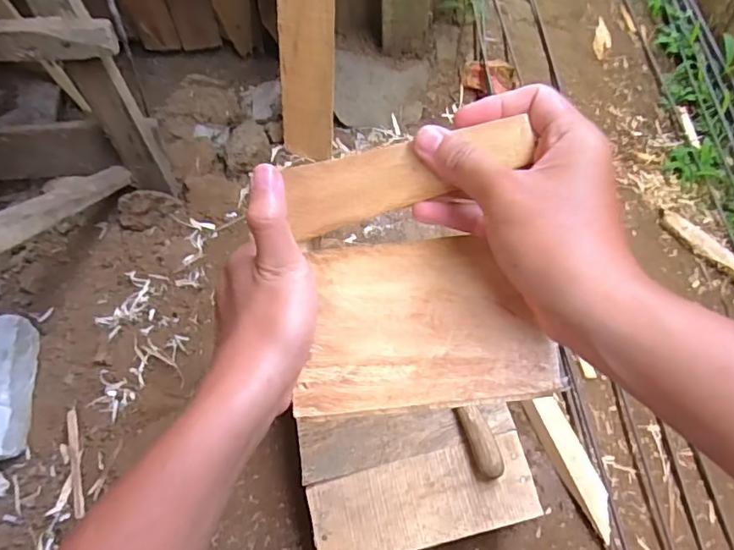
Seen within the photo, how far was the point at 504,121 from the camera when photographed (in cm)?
28.5

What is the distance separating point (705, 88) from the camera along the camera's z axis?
116.1cm

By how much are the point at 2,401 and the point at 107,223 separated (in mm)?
330

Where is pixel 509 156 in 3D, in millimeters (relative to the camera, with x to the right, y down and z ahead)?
(76, -63, 286)

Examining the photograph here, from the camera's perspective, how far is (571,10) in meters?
1.31

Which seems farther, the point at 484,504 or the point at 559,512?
the point at 559,512

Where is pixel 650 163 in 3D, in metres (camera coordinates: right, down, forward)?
(0.596, -0.234, 1.115)

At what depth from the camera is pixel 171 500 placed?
0.25m

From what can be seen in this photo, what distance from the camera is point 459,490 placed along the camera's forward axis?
56.4cm

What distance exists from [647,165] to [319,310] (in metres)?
1.03

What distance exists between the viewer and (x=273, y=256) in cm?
30.0

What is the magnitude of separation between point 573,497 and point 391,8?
883mm

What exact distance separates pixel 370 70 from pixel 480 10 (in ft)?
1.13

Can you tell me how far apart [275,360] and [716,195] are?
1072 millimetres

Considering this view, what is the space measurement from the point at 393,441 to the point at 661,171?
2.849 ft

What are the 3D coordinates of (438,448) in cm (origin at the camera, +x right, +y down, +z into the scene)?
(7.8, 18.9, 58.9)

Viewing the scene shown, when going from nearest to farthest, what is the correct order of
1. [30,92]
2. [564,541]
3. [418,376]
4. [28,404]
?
[418,376]
[564,541]
[28,404]
[30,92]

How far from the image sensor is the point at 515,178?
0.25m

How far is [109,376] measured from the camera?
0.80m

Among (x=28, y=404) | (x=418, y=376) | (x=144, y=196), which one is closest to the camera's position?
(x=418, y=376)

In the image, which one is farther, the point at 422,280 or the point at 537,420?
the point at 537,420

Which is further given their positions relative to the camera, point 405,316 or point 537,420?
point 537,420

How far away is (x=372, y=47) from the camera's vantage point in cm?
113.2
